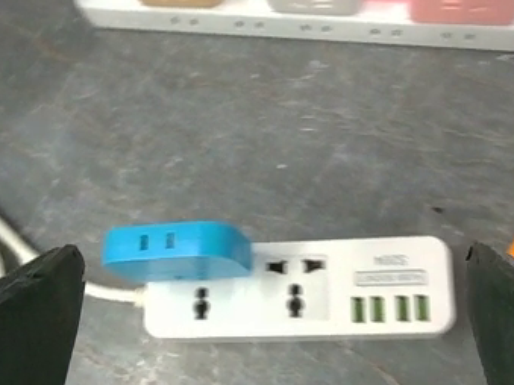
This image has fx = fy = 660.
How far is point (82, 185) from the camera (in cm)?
40.8
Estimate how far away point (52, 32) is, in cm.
44.6
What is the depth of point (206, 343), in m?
0.366
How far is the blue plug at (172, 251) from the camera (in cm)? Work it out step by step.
Real size ≈ 6.8 cm
Edge pixels: (101, 255), (250, 248)
Apparent size = √((250 - 101)² + (255 - 248)²) = 149 px
Depth = focal length · real size / apparent size = 660 · 6.8 / 149 = 30.1 cm
